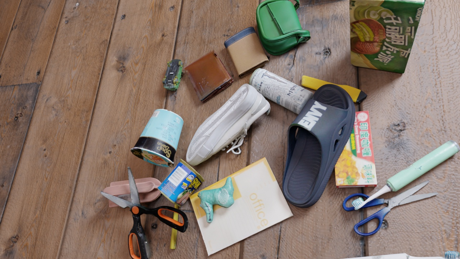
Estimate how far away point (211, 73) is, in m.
0.85
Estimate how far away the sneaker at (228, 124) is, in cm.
77.5
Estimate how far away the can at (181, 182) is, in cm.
74.3
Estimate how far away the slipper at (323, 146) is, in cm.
67.0
